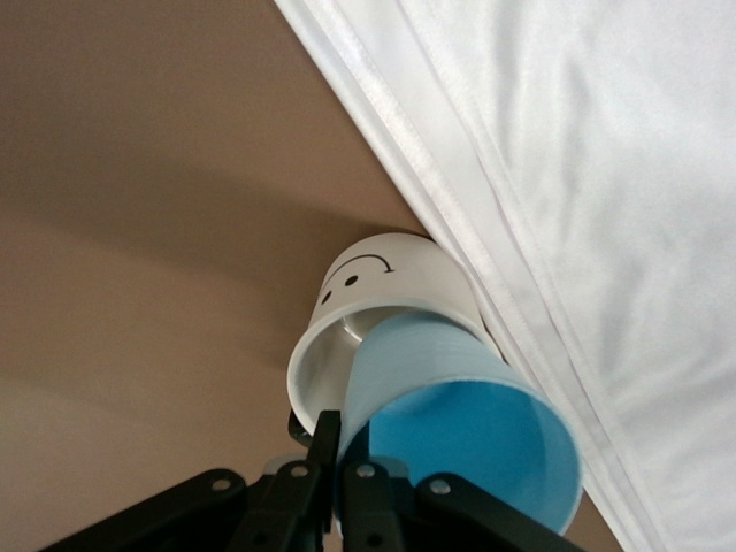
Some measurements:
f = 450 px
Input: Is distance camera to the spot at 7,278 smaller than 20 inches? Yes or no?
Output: yes
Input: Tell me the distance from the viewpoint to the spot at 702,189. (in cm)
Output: ~23.2 centimetres
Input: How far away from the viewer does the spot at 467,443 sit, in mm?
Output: ~192 millimetres
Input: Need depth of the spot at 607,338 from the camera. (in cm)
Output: ~27.4 centimetres
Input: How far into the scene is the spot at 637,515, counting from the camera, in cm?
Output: ~34.1 centimetres
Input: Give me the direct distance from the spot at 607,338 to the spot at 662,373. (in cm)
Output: ~4.8 centimetres
